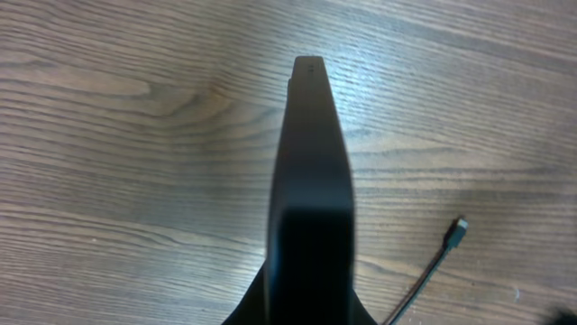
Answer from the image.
- Can you tell how far the point at (x=499, y=236) is from the camera? [cm] Round it.
- Roughly 29 centimetres
- closer to camera: the point at (x=390, y=127) or the point at (x=513, y=257)?
- The point at (x=390, y=127)
- between the point at (x=390, y=26) and the point at (x=539, y=248) which is further from camera
- The point at (x=539, y=248)
- How far off is the point at (x=135, y=101) from whoever took this picture? [cm] Round it.
- Roughly 24 centimetres
- How distant is the point at (x=499, y=236) from the point at (x=390, y=26)? [cm] Round it.
- Roughly 23 centimetres
- Please tell me the depth of the point at (x=563, y=39) as seen from the camera. [cm] Round it.
- Roughly 25 centimetres
- What's the as-the-crow-flies distance from the point at (x=390, y=127) to the point at (x=135, y=101)? [cm] Round it.
- Roughly 22 centimetres
